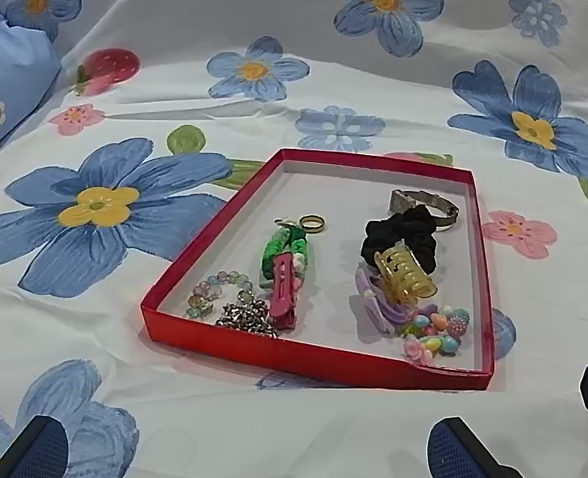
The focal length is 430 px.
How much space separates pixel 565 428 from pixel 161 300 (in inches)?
10.06

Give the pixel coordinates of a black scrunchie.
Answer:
[398,232]

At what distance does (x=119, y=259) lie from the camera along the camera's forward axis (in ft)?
1.036

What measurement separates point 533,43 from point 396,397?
666mm

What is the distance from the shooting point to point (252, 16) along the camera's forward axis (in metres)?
0.583

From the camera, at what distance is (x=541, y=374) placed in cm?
22.7

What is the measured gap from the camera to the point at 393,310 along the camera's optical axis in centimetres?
26.4

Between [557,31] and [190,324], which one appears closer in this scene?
[190,324]

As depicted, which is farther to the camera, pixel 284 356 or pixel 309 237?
pixel 309 237

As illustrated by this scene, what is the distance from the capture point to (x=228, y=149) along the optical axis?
50.0 centimetres

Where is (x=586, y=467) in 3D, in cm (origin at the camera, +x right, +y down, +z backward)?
(14.8, 10.3, -15.2)

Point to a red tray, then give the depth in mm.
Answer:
[309, 359], 225 mm

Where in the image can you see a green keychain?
(284, 243)

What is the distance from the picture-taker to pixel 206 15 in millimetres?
583

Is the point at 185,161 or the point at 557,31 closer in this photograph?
the point at 185,161

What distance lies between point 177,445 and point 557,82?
29.50 inches

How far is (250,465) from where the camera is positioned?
0.463 feet

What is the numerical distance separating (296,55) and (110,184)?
345mm

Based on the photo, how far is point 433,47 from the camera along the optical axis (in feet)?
1.923

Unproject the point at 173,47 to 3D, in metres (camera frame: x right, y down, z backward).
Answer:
(-0.178, -0.303, -0.608)
